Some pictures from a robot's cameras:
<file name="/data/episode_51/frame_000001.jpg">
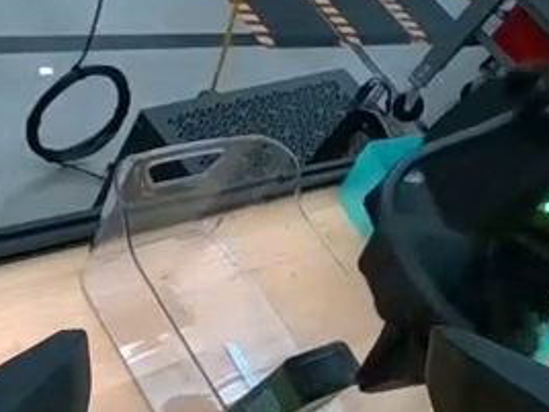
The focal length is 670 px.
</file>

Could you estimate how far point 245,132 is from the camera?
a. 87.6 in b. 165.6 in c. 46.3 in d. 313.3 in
c
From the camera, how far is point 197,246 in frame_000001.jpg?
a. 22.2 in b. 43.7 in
a
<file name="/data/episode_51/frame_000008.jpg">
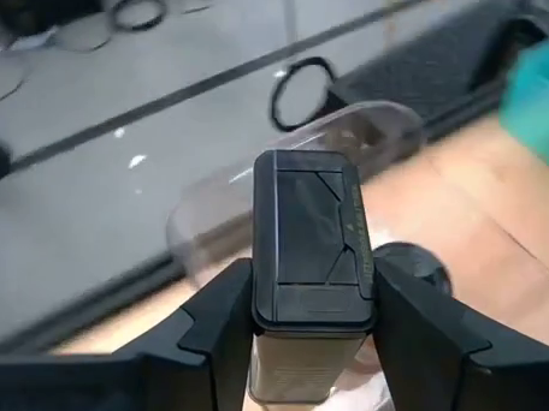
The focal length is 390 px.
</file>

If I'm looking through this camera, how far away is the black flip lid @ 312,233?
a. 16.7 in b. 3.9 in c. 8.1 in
b
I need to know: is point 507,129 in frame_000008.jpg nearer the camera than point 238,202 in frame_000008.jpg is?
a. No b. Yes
a
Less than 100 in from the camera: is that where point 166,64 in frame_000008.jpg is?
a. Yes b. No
a
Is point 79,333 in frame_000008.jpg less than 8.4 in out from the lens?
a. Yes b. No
b
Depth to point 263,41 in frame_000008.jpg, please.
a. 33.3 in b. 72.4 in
b
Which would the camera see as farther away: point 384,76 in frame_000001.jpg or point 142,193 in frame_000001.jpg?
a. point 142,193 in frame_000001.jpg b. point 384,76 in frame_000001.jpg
b
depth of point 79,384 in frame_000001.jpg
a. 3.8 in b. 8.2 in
a
